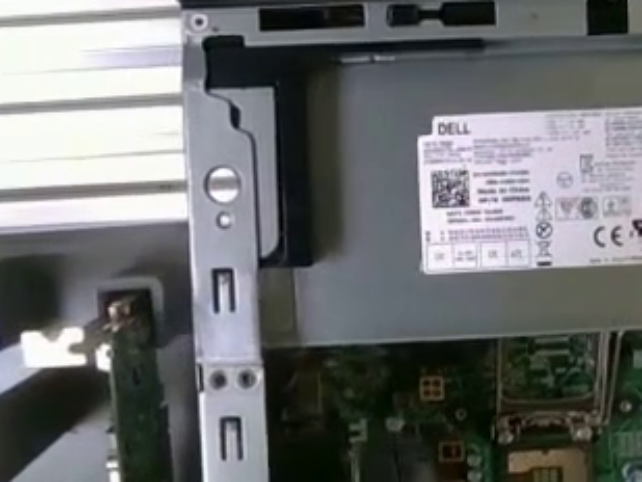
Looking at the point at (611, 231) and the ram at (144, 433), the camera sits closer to the point at (611, 231).
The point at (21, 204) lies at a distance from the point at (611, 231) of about 269 mm.
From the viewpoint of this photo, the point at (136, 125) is 378 mm away.
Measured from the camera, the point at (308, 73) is 219 mm away.
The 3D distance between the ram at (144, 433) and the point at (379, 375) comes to 105 mm.
